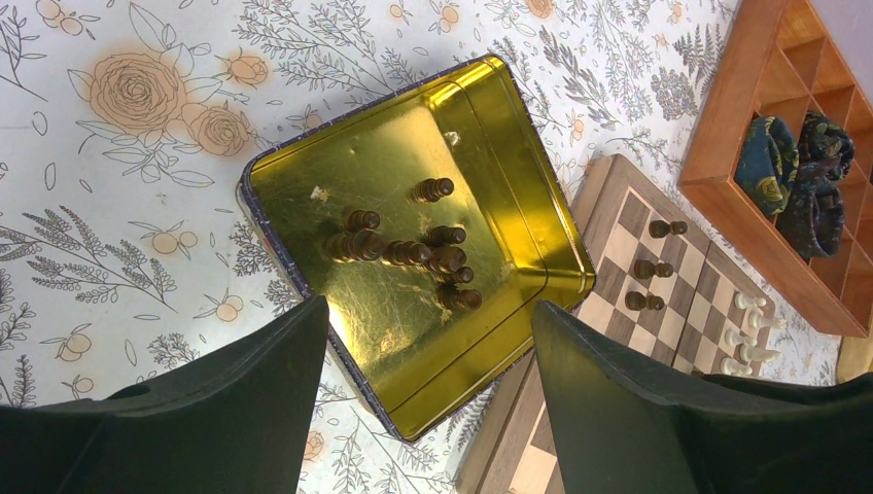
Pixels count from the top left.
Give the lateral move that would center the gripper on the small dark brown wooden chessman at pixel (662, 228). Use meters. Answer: 0.188 meters right.
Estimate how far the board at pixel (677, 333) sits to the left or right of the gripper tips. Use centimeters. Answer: 21.4 centimeters right.
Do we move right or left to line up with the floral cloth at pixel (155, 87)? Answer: Left.
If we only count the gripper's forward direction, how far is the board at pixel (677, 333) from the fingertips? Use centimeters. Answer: ~11.3 centimeters.
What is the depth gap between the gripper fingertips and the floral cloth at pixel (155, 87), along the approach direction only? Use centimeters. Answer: ~12.8 centimeters.
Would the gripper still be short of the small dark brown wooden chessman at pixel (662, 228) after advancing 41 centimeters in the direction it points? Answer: Nope.
